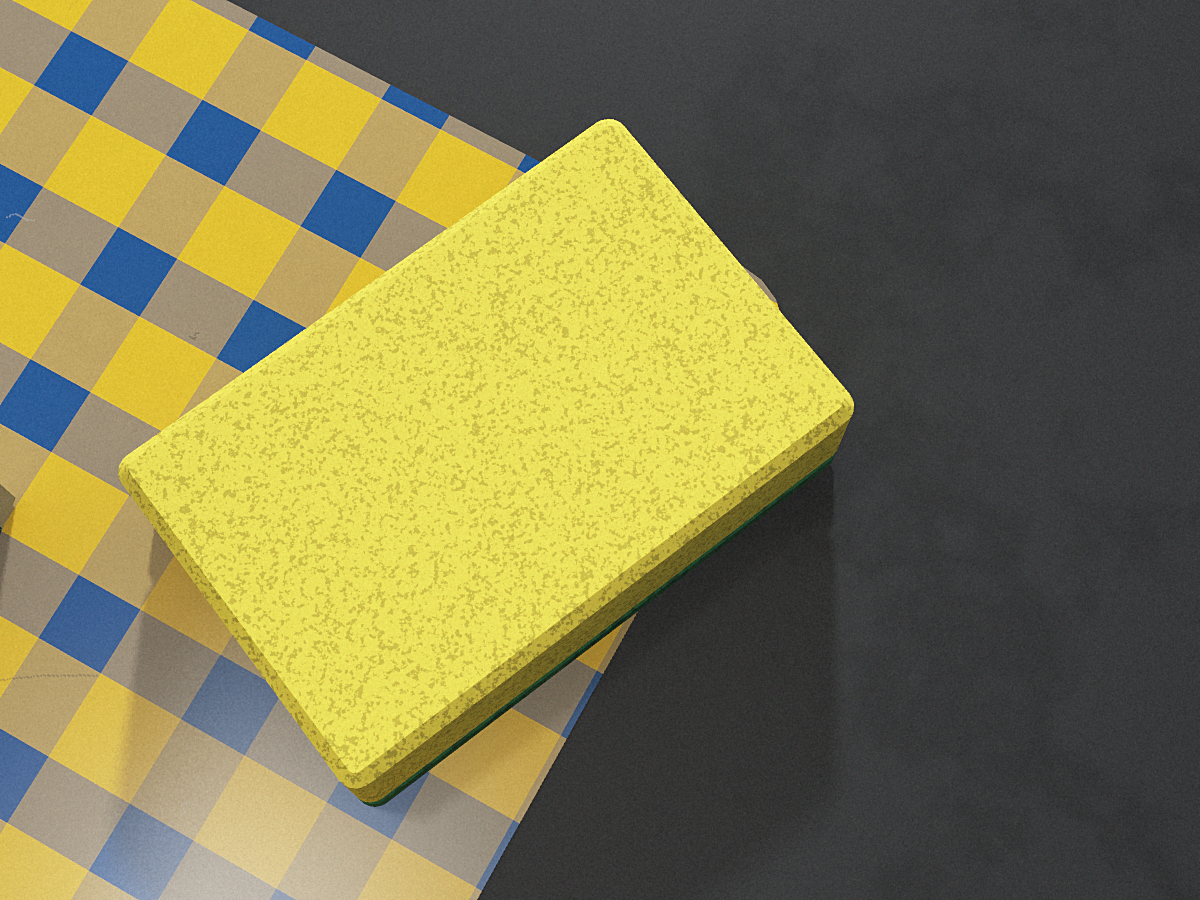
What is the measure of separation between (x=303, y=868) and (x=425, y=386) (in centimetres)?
7.9

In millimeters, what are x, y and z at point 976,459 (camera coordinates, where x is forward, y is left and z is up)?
(342, -63, -2)

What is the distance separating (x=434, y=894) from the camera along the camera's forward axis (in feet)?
1.056

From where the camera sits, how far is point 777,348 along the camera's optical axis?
31.5cm

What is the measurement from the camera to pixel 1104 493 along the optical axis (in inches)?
13.41

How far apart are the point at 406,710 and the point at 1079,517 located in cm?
11.9

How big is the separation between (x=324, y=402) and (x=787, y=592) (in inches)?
3.26

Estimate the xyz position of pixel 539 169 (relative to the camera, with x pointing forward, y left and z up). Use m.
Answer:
(0.324, 0.010, 0.045)

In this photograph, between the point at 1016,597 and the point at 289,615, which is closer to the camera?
the point at 289,615

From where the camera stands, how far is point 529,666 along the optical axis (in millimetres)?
307

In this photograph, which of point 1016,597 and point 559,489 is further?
point 1016,597

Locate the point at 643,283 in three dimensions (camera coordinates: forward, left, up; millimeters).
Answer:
(318, -7, 26)

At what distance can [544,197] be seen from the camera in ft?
1.055

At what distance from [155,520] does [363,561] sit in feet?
0.107

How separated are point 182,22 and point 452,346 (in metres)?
0.093

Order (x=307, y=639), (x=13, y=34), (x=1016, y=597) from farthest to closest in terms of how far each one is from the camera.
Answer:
1. (x=13, y=34)
2. (x=1016, y=597)
3. (x=307, y=639)

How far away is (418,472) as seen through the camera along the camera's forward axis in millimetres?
309

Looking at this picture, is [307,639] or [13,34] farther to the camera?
[13,34]

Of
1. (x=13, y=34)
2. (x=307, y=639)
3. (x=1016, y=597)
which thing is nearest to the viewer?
(x=307, y=639)

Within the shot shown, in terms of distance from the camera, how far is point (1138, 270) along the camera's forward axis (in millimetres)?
351

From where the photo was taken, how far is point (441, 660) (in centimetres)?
30.2

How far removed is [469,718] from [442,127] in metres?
0.109

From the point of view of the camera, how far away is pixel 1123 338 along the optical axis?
34.8 cm
